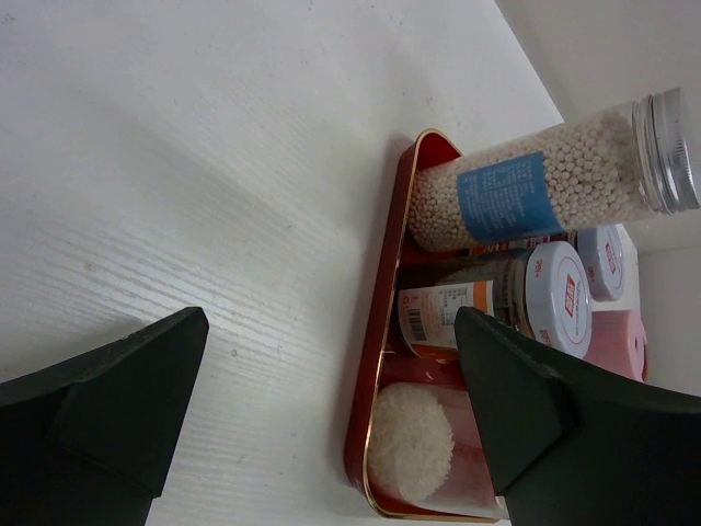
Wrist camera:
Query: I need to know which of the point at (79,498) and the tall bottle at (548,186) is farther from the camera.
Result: The tall bottle at (548,186).
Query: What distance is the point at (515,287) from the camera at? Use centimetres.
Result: 20.8 cm.
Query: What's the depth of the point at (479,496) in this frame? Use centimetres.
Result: 21.3 cm.
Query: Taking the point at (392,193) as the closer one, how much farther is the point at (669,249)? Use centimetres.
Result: 54.2 cm.
